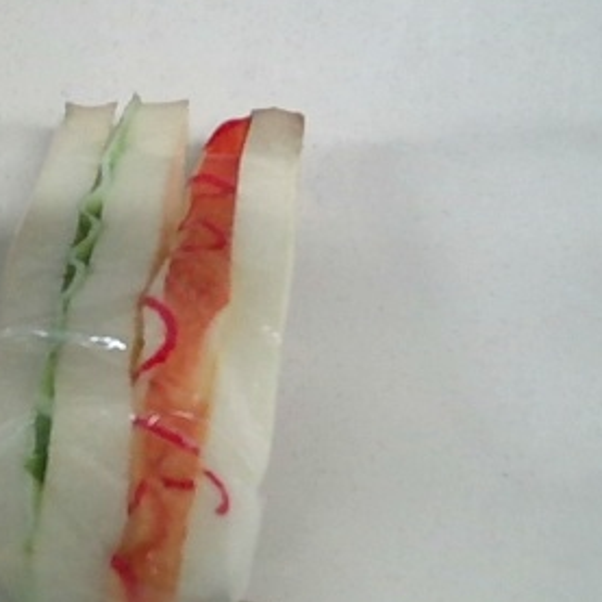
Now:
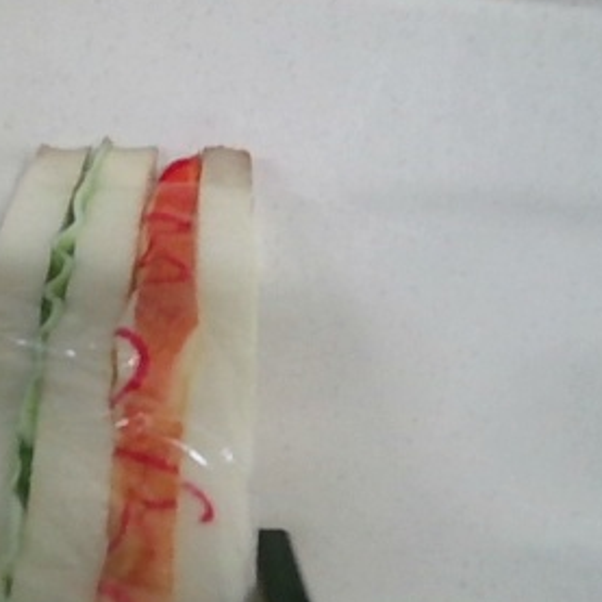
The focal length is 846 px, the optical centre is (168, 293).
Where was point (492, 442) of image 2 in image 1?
[525, 346]
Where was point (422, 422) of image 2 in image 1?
[461, 333]
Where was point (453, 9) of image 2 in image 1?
out of view
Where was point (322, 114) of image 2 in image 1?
[352, 57]
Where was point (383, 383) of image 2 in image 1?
[423, 300]
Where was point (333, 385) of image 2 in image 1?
[378, 306]
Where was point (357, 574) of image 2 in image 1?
[410, 473]
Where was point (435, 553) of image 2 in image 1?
[479, 448]
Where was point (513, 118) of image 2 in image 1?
[530, 46]
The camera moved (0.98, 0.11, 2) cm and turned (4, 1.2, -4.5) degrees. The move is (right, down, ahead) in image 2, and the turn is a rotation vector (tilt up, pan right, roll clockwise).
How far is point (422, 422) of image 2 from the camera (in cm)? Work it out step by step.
In image 1: (461, 333)
Lens distortion: small
Corrected for the turn = (461, 333) rotated by (-4, -1.2, 4.5) degrees = (437, 414)
Parallax in x = 437 - 422 = 15 px
Pixels from centre = 437 - 168 = 269 px
Depth = (focal length · move right - pixels from centre · move ahead) / parallax = (846 · 0.98 - 269 · 2) / 15 = (829.08 - 538) / 15 = 291.08 / 15 = 19.4 cm
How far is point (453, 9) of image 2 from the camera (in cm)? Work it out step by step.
In image 1: out of view, so can't triangulate
Depth by eye ≈ 19.1 cm
